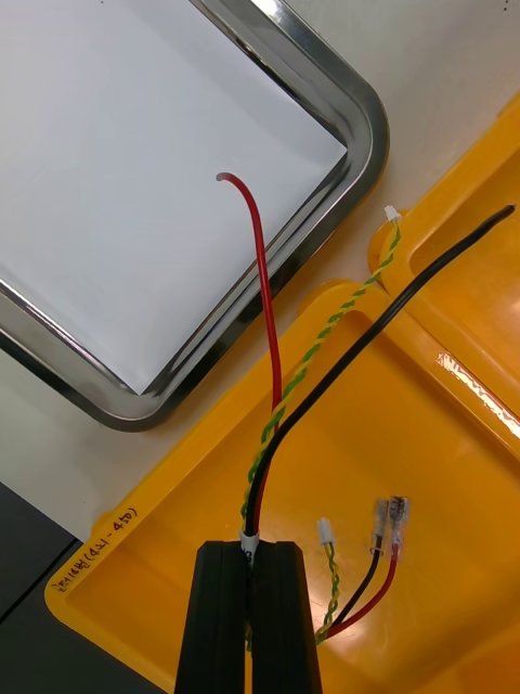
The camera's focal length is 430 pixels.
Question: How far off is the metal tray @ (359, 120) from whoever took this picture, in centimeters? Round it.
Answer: The camera is 23 centimeters from the metal tray @ (359, 120).

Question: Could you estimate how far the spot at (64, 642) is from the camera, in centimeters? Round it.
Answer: Maybe 52 centimeters.

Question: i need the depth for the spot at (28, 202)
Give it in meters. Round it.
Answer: 0.27 meters.

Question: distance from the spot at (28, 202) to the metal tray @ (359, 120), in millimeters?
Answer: Approximately 209 millimeters.

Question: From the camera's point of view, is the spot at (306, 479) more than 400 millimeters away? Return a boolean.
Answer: False

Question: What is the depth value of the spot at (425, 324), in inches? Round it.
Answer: It's roughly 9 inches from the lens.

